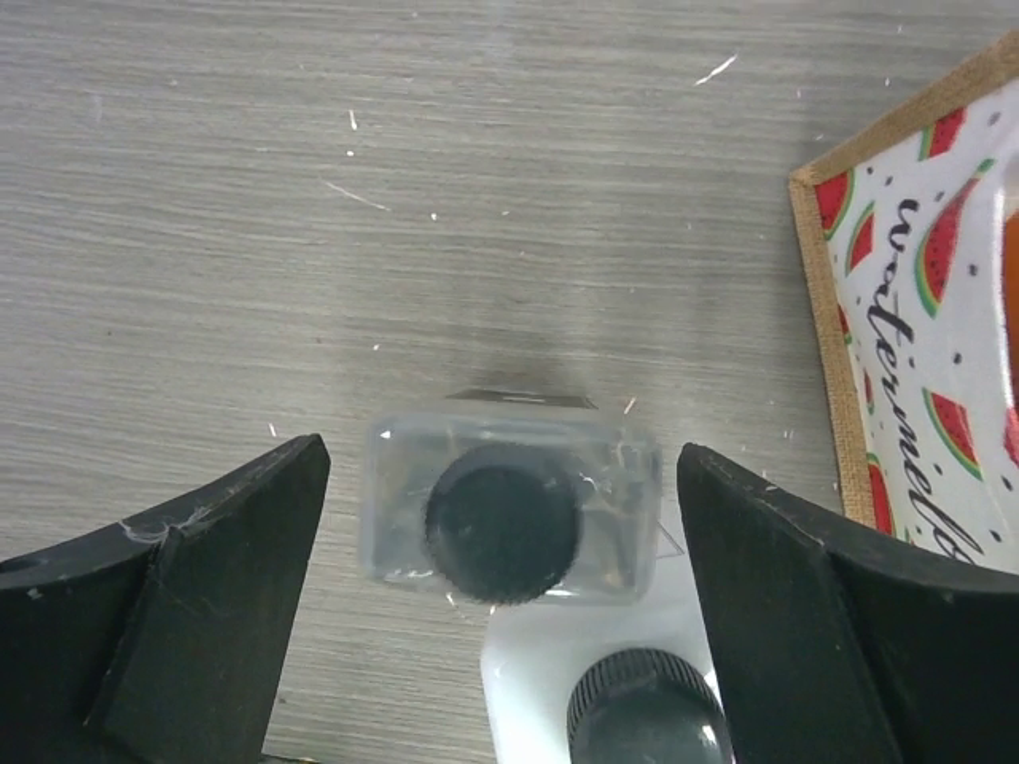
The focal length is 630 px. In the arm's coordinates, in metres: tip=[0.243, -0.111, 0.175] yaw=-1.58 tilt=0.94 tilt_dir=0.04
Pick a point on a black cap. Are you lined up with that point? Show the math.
Black cap: pixel (503, 508)
Going straight down, the gripper lands at: (500, 455)
Error right in the image: about 0.002 m
Error up in the image: about -0.010 m
Image right, in the arm's axes = (cos(yaw), sin(yaw)) = (cos(-1.58), sin(-1.58)) = (-0.009, -1.000)
Image up, in the arm's axes = (-sin(yaw), cos(yaw)) = (1.000, -0.009)
Move = error right * image right + error up * image up = 0.002 * (-0.009, -1.000) + (-0.010) * (1.000, -0.009) = (-0.010, -0.002) m
Target = tip + move = (0.243, -0.111) + (-0.010, -0.002) = (0.233, -0.113) m
Length of the move = sqrt((-0.010)^2 + (-0.002)^2) = 0.010 m
Lined up (within 0.02 m)? 0.010 < 0.02, so yes
